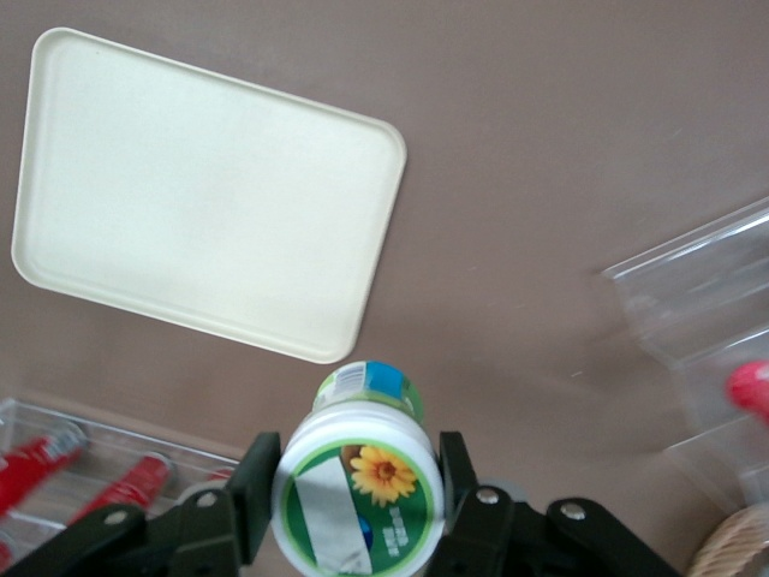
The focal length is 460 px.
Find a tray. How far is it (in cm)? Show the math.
Location: (206, 192)
Opposite edges: (22, 149), (379, 250)
Size in the image = √((379 − 22)² + (250 − 149)²) = 371 px
Real size ≈ 38.7 cm
Depth = focal length × real size ÷ size in the image = 460 × 38.7 ÷ 371 = 48.0 cm
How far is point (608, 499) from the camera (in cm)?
57.0
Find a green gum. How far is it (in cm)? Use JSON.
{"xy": [356, 486], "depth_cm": 13.8}
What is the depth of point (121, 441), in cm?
55.1
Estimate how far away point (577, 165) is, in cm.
48.3
